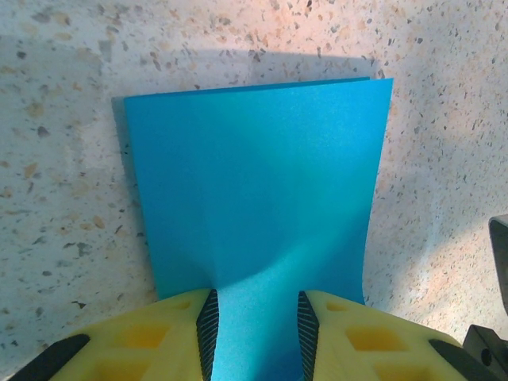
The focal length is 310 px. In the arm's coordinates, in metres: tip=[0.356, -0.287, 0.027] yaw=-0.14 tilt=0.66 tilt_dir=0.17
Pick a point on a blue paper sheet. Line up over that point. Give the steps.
Blue paper sheet: pixel (256, 176)
Spot straight below the gripper: (238, 286)
Error right in the picture ≈ 0.006 m
Error up in the picture ≈ 0.037 m
Picture right, in the arm's axes = (cos(yaw), sin(yaw)) = (cos(-0.14), sin(-0.14)) = (0.990, -0.140)
Picture up, in the arm's axes = (-sin(yaw), cos(yaw)) = (0.140, 0.990)
Move = error right · picture right + error up · picture up = 0.006 · (0.990, -0.140) + 0.037 · (0.140, 0.990) = (0.011, 0.036) m
Target = tip + move = (0.356, -0.287) + (0.011, 0.036) = (0.367, -0.251) m
Length of the move = √(0.011² + 0.036²) = 0.038 m
Lined up before the move (within 0.02 m)? 0.038 ≥ 0.02, so no
